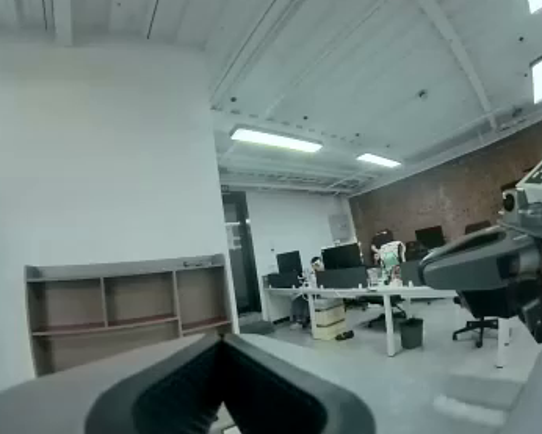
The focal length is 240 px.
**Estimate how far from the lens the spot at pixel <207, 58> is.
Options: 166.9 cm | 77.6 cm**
166.9 cm

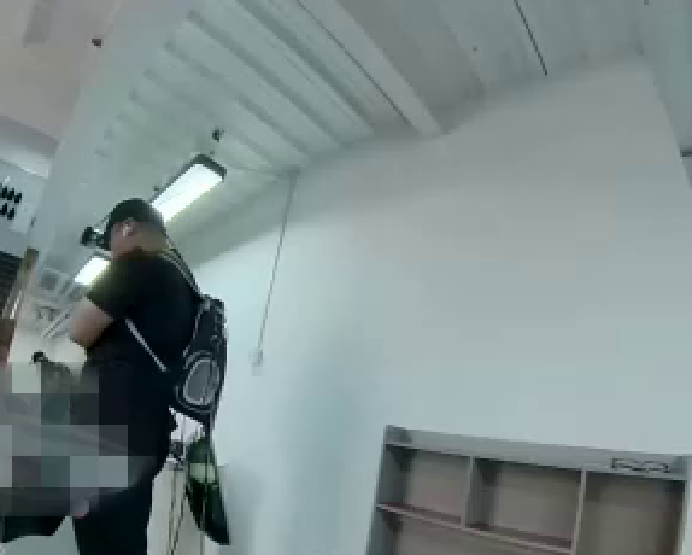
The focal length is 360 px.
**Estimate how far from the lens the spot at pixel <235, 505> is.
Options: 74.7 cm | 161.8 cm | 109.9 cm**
161.8 cm

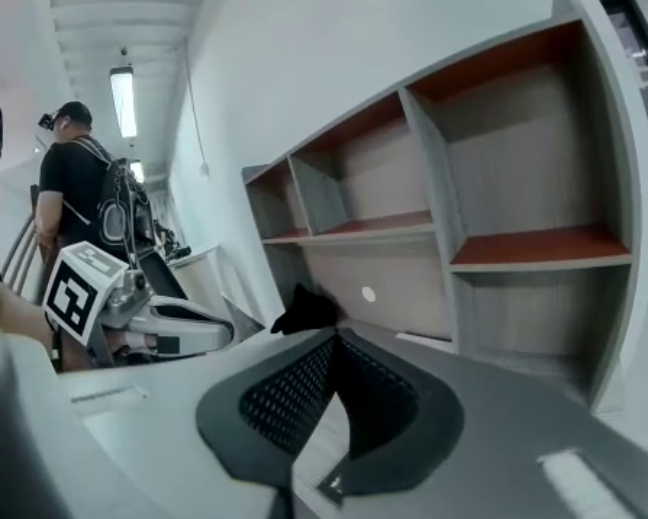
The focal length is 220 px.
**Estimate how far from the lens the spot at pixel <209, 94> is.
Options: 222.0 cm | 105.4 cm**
105.4 cm

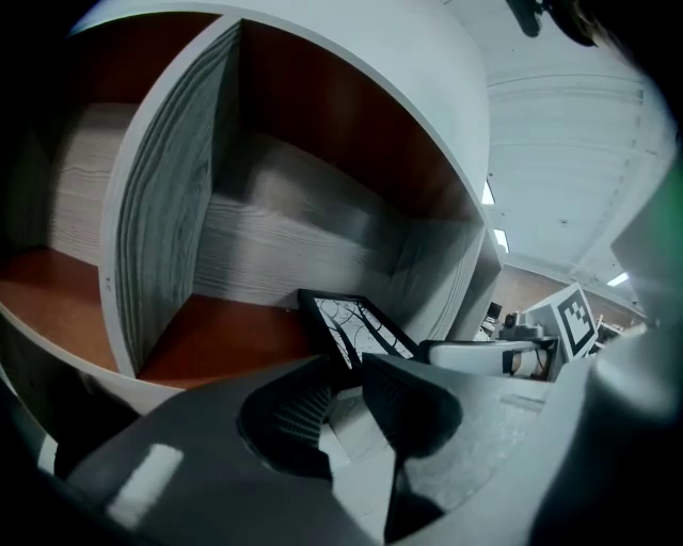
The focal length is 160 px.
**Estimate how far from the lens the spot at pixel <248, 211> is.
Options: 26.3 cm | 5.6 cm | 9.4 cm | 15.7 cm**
15.7 cm

